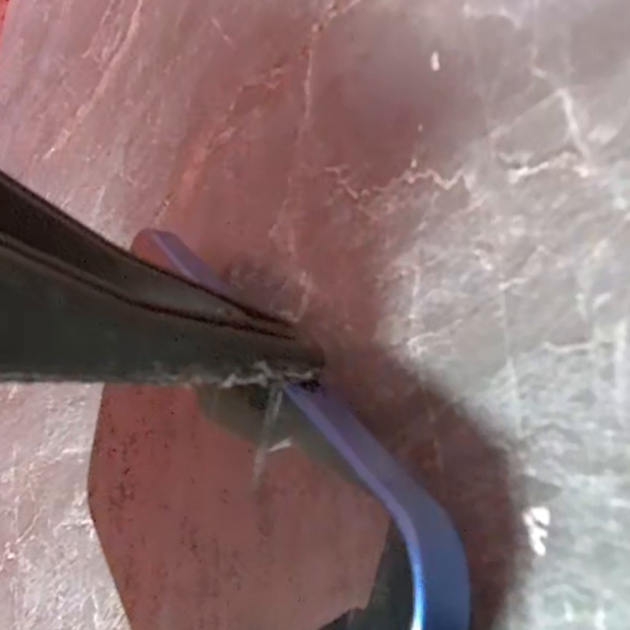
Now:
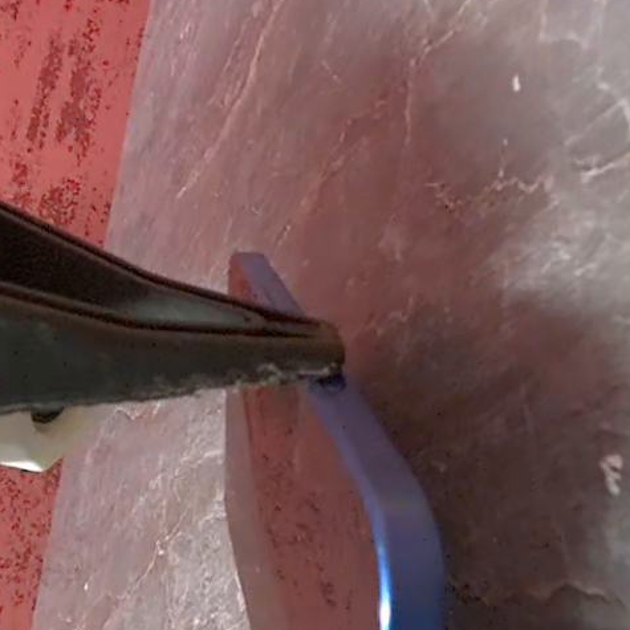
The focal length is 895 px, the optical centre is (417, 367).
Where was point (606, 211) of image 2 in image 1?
[538, 218]
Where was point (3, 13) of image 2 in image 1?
out of view
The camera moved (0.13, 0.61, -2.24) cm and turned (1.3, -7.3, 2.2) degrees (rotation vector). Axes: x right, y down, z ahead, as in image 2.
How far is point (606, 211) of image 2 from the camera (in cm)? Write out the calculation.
Same point in image 1: (538, 218)
Lens distortion: small, but non-square pixels can throw off triangulation
Estimated depth ≈ 14.4 cm
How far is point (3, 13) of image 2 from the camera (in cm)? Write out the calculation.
Same point in image 1: out of view, so can't triangulate
Estimated depth ≈ 64.2 cm
